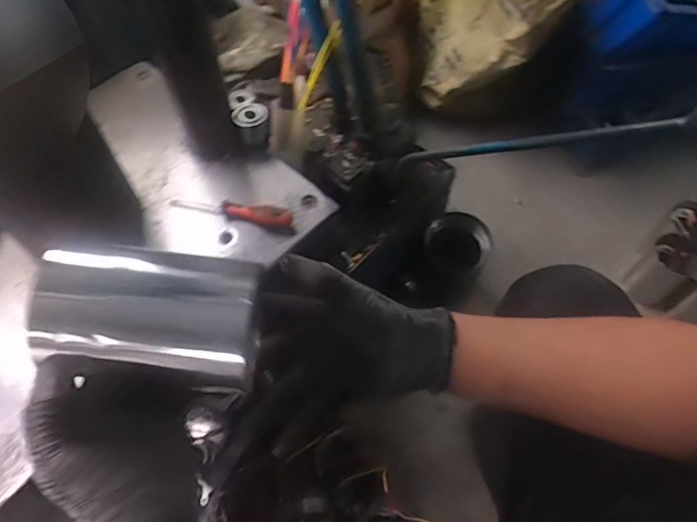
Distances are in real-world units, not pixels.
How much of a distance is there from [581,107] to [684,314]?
0.465 meters

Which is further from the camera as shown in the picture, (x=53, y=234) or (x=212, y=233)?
(x=212, y=233)

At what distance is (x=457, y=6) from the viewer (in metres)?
1.082

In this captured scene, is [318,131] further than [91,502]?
Yes

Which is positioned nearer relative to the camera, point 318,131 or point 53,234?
point 53,234

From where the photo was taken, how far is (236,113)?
63.9cm

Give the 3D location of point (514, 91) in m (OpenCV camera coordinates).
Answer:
(0.362, -0.369, 1.129)

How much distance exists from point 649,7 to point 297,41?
578mm

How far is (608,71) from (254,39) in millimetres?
649

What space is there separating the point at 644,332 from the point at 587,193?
2.761 ft

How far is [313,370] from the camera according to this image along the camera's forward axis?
43.5 cm

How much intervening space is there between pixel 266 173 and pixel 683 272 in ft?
2.585

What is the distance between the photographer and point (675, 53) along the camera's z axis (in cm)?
88.9

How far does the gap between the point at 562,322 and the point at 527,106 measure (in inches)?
33.96

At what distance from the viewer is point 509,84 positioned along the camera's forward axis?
1.113 m

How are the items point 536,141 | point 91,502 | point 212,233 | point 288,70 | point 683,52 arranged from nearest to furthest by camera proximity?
point 91,502
point 536,141
point 212,233
point 288,70
point 683,52

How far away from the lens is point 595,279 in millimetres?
531

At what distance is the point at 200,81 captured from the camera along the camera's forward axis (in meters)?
0.533

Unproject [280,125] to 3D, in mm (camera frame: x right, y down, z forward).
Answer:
(-92, -183, 702)

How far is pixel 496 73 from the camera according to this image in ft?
3.519

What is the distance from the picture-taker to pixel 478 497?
889 millimetres

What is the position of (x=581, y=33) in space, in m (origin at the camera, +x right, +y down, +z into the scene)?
(0.403, -0.394, 0.896)

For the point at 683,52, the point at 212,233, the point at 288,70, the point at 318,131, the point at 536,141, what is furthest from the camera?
the point at 683,52
